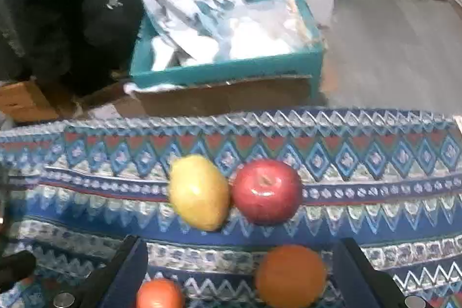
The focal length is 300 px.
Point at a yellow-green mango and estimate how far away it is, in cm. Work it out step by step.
Location: (199, 193)
Opposite edges: (199, 154), (199, 229)
Apparent span = 229 - 154 = 75 px
Physical span: about 7.7 cm
Depth = focal length * physical span / apparent span = 300 * 7.7 / 75 = 30.8 cm
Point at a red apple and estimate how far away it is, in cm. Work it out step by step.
Location: (267, 191)
Opposite edges: (231, 192), (302, 192)
Apparent span = 302 - 231 = 71 px
Physical span: about 7.1 cm
Depth = focal length * physical span / apparent span = 300 * 7.1 / 71 = 30.0 cm
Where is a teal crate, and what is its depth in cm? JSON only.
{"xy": [232, 63], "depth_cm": 49.0}
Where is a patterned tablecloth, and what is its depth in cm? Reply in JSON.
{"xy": [350, 151], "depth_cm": 35.1}
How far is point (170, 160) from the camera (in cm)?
36.9
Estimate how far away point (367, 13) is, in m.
1.175
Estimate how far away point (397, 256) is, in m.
0.283
